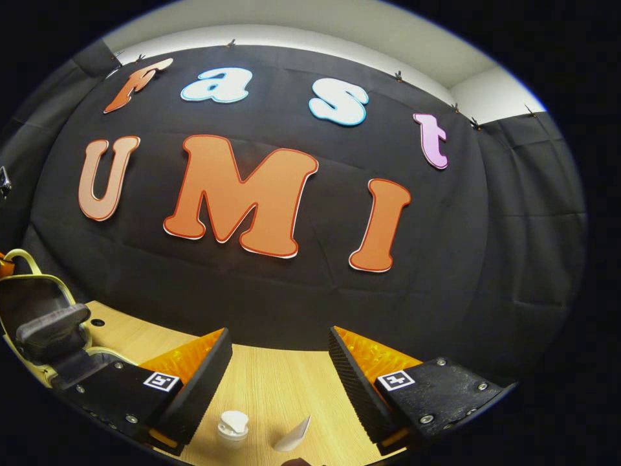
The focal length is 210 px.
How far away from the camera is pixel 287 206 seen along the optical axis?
1.668 ft

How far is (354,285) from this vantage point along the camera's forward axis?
23.09 inches

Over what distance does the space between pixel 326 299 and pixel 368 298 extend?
14.0 cm

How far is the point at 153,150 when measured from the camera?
1.358ft

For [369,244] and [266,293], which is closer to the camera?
[266,293]

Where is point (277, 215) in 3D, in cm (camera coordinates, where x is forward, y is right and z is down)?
(50.4, -8.1, -4.8)

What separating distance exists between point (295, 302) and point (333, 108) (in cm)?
65.7

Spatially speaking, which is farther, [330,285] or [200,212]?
[330,285]

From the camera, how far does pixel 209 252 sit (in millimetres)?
480

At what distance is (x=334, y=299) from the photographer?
58.0 cm

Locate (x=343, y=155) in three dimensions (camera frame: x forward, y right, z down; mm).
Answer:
(542, 99, -242)

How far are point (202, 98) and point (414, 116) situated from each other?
0.724 m

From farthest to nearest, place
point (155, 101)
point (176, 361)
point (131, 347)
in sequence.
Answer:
point (155, 101) > point (131, 347) > point (176, 361)

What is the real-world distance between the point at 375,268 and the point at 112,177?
0.858 metres

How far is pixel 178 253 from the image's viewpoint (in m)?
0.462

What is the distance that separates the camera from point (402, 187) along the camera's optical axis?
597 mm

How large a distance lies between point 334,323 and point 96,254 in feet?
2.669

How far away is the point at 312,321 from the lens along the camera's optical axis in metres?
0.580

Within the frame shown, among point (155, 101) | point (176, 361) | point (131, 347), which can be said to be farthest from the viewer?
point (155, 101)

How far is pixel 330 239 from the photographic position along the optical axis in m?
0.550

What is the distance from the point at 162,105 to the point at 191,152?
0.847 ft

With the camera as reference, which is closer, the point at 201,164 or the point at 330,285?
the point at 201,164

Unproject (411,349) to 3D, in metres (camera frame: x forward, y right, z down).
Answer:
(0.702, 0.474, 0.562)
